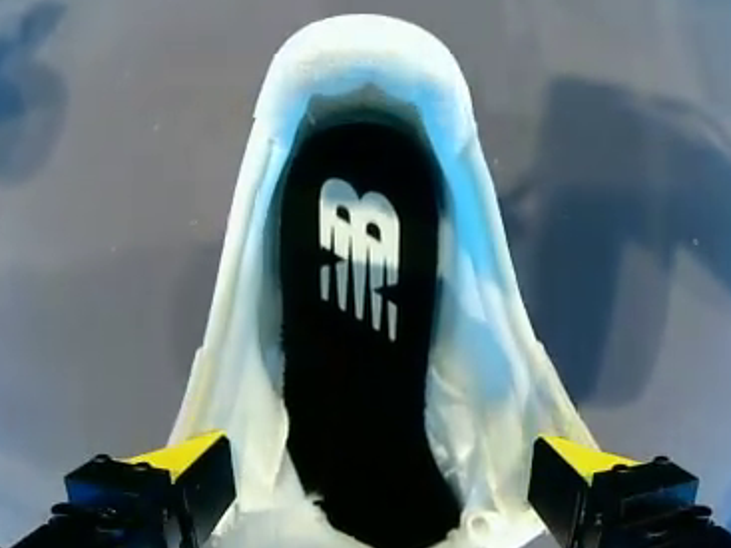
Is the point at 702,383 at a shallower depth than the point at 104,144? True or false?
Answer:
false
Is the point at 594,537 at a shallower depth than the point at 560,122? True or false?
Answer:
true
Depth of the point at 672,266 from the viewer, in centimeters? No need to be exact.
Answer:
21cm
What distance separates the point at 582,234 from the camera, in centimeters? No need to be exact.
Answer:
20cm
